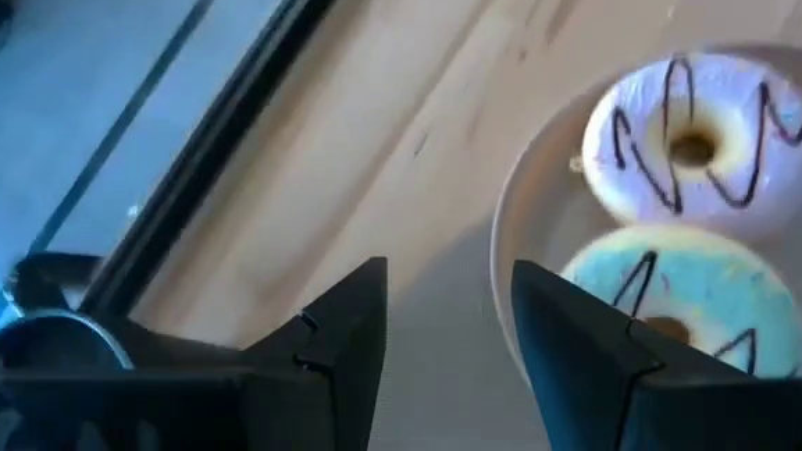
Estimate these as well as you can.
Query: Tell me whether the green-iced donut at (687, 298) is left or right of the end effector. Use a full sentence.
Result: To grasp the green-iced donut at (687, 298), the jaws have to slide right.
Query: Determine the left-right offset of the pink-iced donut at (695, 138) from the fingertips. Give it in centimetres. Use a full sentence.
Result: I need to move sideways to line up with the pink-iced donut at (695, 138), and the move is 10.1cm to the right.
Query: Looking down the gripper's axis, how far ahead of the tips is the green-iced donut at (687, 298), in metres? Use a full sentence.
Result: The along-axis distance from the fingertips to the green-iced donut at (687, 298) works out to 0.034m.
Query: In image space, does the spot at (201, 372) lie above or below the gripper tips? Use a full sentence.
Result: The spot at (201, 372) appears below the gripper tips in the photo.
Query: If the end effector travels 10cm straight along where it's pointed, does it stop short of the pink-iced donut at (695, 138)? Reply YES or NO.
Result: NO
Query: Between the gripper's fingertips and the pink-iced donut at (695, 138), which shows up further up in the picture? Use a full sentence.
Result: The pink-iced donut at (695, 138) is further up in the picture.
